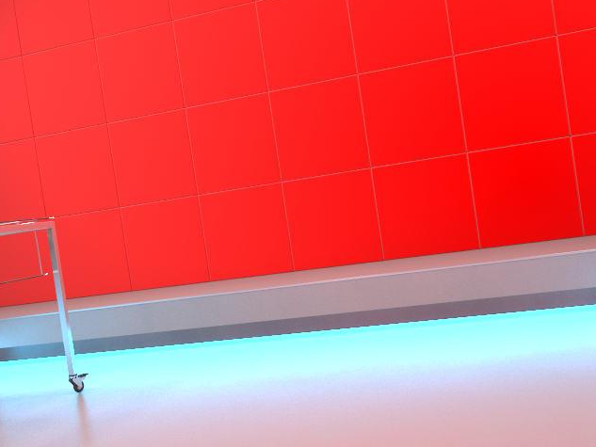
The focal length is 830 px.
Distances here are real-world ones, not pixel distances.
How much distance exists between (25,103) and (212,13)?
1.30 meters

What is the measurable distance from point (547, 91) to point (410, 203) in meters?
0.87

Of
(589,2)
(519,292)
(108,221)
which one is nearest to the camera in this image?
(519,292)

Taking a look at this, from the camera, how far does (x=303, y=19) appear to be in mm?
4520

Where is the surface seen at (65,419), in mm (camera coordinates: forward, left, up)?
(2744, 777, -655)

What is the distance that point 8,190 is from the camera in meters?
5.06

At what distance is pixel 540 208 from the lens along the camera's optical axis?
4260 mm

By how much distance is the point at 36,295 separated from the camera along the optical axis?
16.5 feet

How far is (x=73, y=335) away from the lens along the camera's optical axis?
4087 millimetres

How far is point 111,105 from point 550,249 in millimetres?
2591

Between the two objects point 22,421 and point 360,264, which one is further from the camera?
point 360,264

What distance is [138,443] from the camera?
229cm

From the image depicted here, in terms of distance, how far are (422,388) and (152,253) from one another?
2636mm

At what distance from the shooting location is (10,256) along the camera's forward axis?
5.08 metres

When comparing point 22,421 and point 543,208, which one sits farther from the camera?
point 543,208

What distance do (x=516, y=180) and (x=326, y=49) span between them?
3.96ft

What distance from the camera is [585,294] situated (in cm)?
365

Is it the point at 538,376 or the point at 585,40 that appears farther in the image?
the point at 585,40

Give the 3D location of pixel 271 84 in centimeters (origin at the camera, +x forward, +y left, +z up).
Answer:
(459, 15, 76)

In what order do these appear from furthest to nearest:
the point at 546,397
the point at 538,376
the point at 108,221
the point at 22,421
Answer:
the point at 108,221 > the point at 22,421 > the point at 538,376 > the point at 546,397

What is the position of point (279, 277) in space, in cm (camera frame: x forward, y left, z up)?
(436, 10, -28)

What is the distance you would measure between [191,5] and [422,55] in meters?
1.33

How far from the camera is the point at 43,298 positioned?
5.03m
